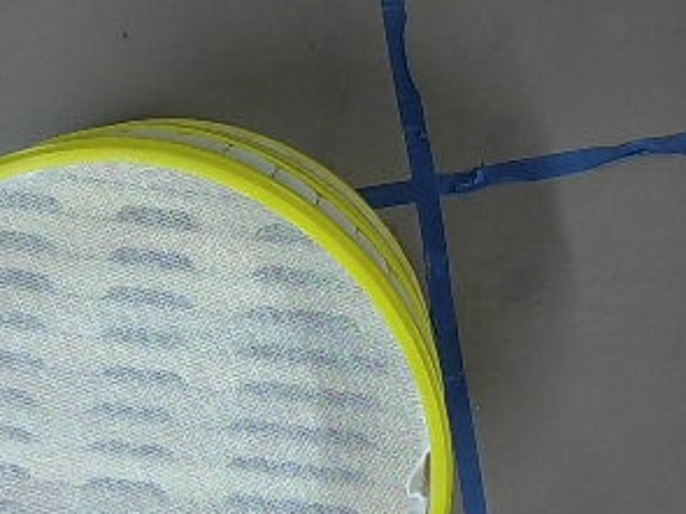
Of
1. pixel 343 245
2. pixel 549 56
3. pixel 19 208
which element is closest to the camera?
pixel 343 245

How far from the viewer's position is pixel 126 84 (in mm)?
458

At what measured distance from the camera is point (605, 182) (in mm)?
460

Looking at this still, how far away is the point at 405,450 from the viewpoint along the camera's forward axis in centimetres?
37.9

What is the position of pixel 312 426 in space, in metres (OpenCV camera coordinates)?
(-0.011, 0.061, 0.389)

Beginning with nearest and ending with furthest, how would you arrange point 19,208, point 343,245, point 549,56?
point 343,245
point 19,208
point 549,56

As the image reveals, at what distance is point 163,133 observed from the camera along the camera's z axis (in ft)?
1.288

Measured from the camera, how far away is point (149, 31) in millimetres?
454

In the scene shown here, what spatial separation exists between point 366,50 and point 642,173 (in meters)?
0.129

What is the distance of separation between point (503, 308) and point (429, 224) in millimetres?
49

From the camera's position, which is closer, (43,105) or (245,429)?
(245,429)

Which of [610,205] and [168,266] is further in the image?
[610,205]

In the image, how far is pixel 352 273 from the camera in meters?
0.341

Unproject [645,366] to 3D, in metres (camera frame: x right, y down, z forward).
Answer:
(0.133, 0.048, 0.473)

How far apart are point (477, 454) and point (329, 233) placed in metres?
0.182

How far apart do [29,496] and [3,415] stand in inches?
1.24

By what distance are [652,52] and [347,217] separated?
16.1cm

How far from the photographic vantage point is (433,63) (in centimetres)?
45.4

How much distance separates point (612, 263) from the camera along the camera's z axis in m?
0.466

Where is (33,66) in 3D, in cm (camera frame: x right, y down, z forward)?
(-13.0, -8.1, 45.8)

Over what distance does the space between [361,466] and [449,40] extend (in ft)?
0.596

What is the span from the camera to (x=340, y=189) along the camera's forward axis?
16.88 inches

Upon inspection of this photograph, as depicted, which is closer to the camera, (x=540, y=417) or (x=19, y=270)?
(x=19, y=270)
